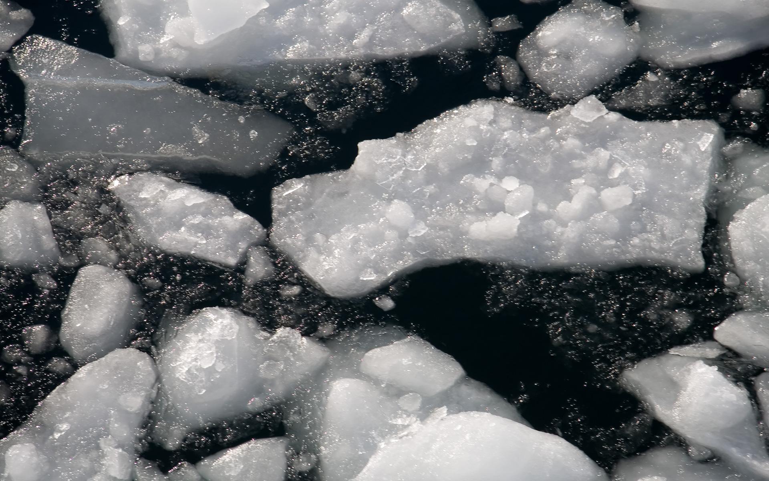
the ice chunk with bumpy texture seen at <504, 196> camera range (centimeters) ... 306.5
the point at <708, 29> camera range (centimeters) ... 317.5
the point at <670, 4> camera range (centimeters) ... 316.6
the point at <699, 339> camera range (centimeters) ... 304.7
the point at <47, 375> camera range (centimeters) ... 309.5
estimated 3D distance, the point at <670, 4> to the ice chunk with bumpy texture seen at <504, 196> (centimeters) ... 90.6
